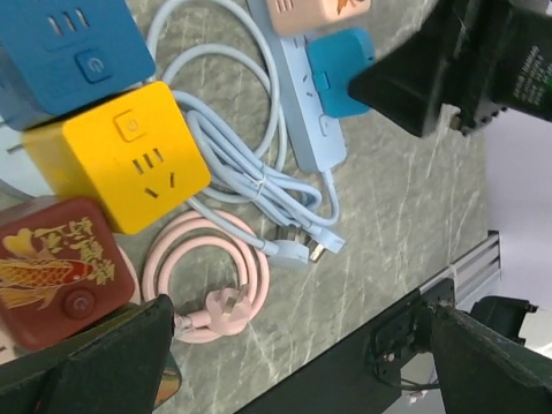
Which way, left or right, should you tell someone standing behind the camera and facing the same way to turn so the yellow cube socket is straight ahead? Left
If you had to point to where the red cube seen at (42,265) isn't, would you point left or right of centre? Right
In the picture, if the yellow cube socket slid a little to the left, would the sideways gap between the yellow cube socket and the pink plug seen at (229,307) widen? Yes
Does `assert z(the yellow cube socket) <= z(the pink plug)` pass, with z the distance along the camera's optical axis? Yes
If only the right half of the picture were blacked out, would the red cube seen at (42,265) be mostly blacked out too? No
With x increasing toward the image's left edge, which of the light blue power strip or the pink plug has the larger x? The pink plug
